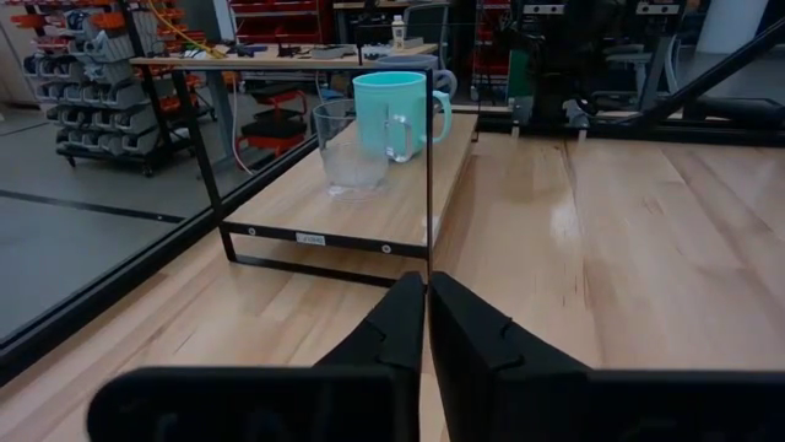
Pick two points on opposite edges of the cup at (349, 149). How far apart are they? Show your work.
Actual size ≈ 7.2 cm
Endpoints: (322, 155), (384, 142)
Size in the image = √((384 - 322)² + (155 - 142)²) = 63 px
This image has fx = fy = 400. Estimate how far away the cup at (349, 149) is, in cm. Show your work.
Depth = focal length · actual size / size in the image = 400 · 7.2 / 63 = 45.7 cm
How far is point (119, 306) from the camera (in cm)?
34.9
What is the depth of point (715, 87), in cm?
63.3
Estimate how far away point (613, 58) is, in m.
2.15
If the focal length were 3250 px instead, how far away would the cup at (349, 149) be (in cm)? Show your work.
Depth = focal length · actual size / size in the image = 3250 · 7.2 / 63 = 371.4 cm
